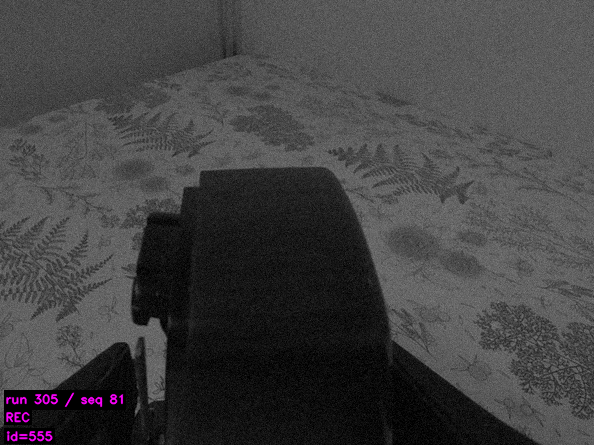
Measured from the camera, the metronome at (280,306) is seven centimetres away.
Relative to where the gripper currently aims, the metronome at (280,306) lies zero centimetres right and three centimetres up.
